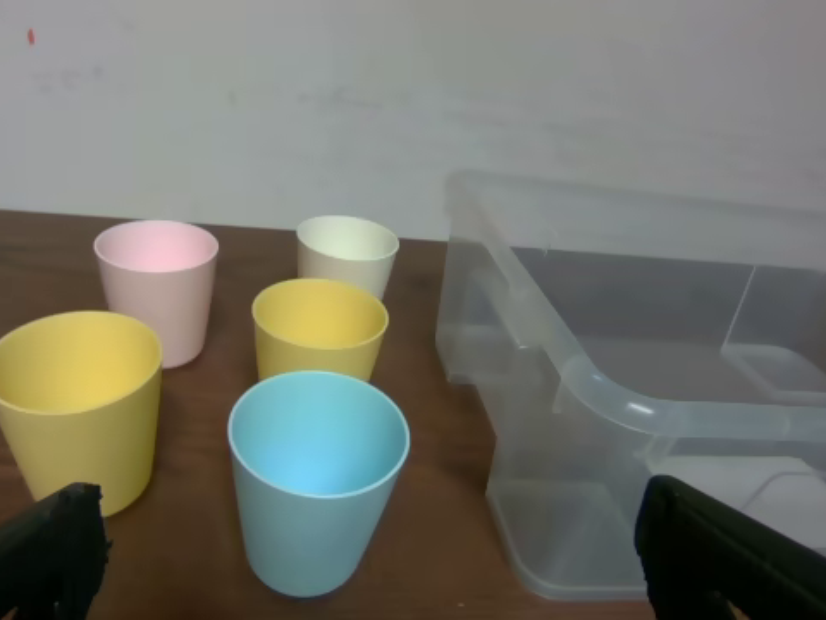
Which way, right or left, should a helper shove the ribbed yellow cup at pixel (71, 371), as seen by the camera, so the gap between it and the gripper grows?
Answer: Left
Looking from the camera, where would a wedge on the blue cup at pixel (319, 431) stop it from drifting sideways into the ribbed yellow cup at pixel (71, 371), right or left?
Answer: Left
